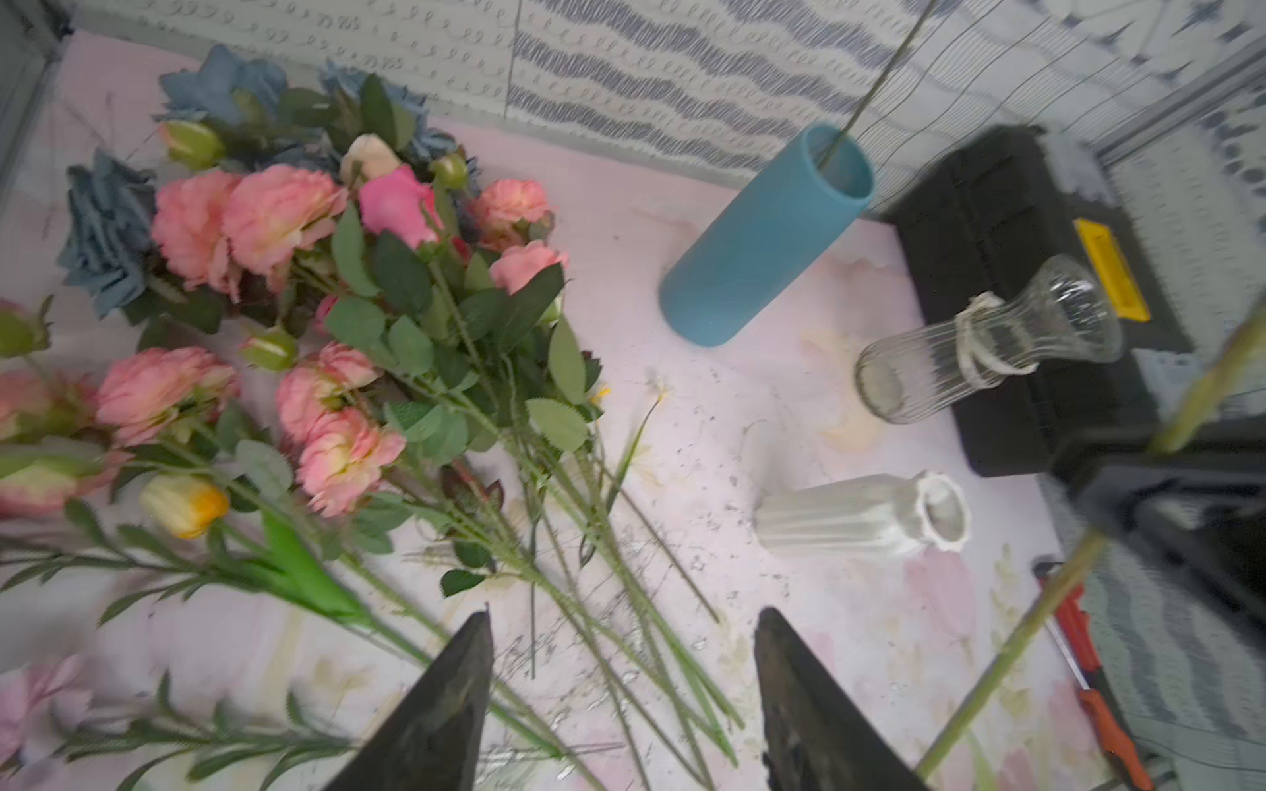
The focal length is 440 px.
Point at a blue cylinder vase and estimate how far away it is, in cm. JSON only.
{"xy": [767, 233], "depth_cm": 35.0}
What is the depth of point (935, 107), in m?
0.55
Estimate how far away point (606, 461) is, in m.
0.42
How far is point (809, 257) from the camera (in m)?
0.36
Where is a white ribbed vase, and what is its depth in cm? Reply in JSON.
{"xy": [864, 513], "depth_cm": 33.2}
